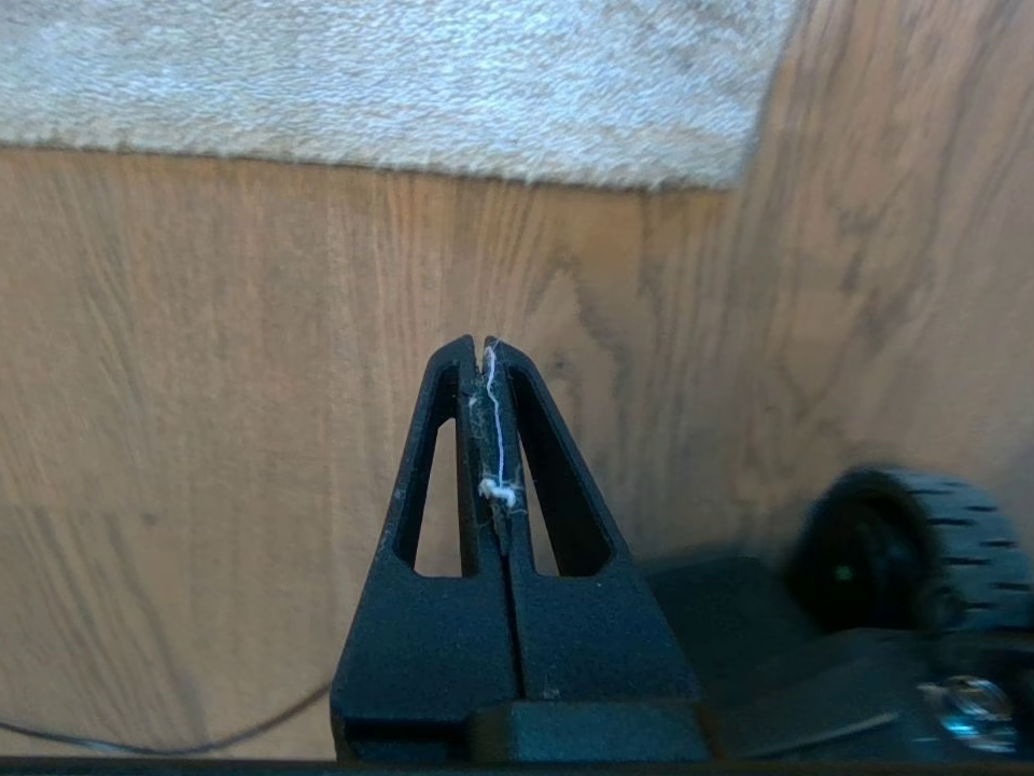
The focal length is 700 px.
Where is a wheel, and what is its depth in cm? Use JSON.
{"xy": [908, 562], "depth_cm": 42.6}
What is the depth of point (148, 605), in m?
0.61
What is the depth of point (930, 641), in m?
0.35
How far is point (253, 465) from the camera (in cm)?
52.2
